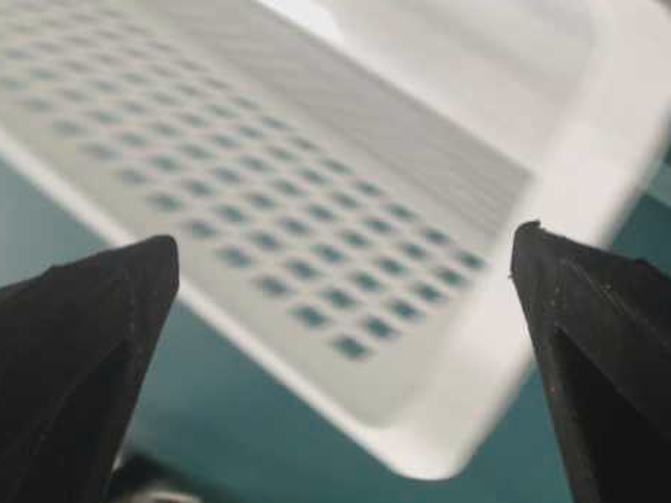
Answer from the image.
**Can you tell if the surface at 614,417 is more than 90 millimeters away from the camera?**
Yes.

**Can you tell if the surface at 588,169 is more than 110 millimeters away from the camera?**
Yes.

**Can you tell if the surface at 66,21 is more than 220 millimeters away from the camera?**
Yes.

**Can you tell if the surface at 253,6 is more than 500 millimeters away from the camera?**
No.

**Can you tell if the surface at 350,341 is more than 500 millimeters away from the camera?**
No.

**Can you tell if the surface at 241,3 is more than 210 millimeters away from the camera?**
Yes.

